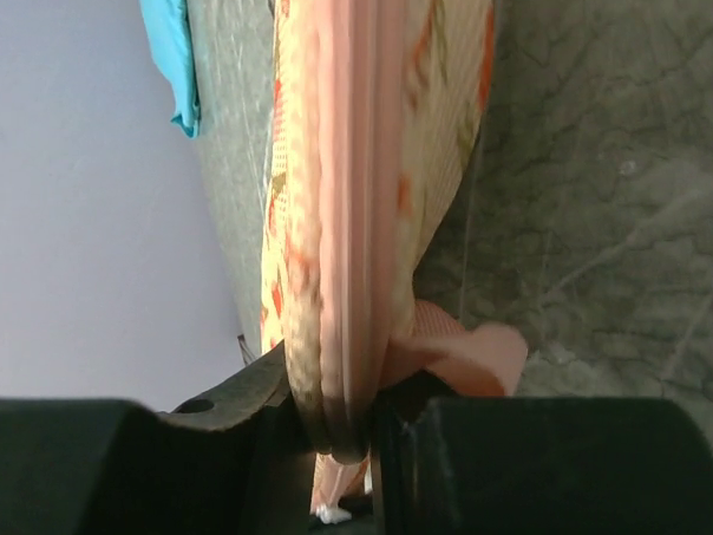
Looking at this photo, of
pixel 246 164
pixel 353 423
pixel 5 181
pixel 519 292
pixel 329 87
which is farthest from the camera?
pixel 5 181

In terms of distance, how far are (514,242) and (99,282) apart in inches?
29.35

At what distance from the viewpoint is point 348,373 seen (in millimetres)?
83

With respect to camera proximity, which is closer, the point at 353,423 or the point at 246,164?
the point at 353,423

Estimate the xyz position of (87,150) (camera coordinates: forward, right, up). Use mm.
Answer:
(704, -410, 178)

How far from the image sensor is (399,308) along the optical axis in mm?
84

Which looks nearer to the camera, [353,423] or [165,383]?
[353,423]

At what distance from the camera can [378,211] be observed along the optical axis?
0.074 metres

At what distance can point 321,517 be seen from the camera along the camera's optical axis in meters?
0.192

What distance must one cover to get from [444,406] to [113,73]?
2.728ft

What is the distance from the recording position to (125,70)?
71.2cm

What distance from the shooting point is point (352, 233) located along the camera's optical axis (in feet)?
0.242

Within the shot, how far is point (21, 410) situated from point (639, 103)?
0.116m

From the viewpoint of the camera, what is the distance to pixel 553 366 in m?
0.144

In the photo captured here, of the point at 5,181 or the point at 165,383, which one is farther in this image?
the point at 165,383

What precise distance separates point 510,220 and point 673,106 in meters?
0.057

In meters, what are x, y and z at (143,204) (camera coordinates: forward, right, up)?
(0.745, -0.343, 0.101)

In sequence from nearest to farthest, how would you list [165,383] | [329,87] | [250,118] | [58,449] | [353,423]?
[58,449] → [329,87] → [353,423] → [250,118] → [165,383]

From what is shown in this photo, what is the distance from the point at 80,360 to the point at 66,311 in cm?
8.3

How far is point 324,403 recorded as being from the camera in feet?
0.285

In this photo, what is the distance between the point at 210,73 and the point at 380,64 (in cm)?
46.3

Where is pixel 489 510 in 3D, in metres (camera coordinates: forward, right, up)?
(0.029, 0.008, -0.015)

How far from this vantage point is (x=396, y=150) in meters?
0.071
